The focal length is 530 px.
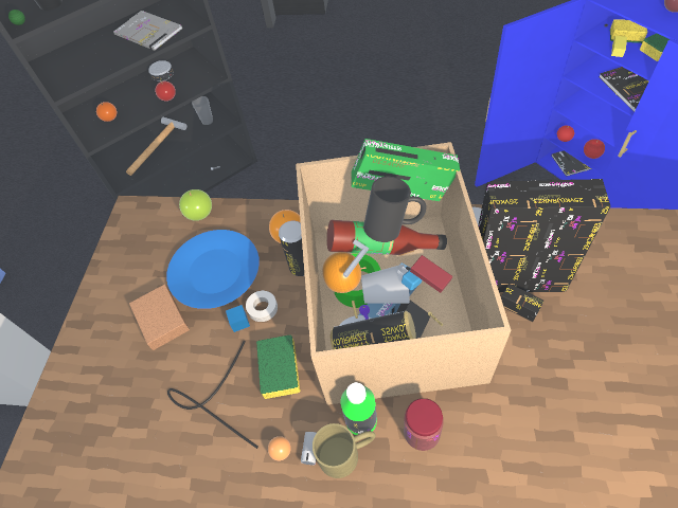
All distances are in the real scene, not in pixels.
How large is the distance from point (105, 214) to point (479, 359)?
1866mm

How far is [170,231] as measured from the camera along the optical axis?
1.242 metres

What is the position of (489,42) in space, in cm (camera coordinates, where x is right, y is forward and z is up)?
(75.2, 265.5, 105.2)

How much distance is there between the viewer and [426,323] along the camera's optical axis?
101.1 cm

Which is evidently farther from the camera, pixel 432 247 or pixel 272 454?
pixel 432 247

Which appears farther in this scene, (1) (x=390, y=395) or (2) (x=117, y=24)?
(2) (x=117, y=24)

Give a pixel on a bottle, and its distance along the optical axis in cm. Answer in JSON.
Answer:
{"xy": [400, 245], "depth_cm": 100.5}

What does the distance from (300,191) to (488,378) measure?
1.574 feet

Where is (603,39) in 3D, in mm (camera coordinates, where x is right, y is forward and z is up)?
(847, 1709, 688)

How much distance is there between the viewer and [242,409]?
989 mm

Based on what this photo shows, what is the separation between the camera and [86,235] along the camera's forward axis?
2193mm

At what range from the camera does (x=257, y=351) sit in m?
1.014

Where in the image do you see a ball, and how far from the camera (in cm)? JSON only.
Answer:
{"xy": [279, 448], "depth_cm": 90.5}

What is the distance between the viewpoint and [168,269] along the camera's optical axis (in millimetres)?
1160

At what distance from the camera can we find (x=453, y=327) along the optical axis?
103.9 centimetres

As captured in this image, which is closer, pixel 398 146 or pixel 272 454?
pixel 272 454

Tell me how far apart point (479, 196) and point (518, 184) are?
1.275 meters

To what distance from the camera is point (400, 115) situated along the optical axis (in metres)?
2.420

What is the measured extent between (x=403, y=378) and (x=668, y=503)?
45.5cm

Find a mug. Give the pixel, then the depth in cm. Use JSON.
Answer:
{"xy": [338, 449], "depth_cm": 92.9}
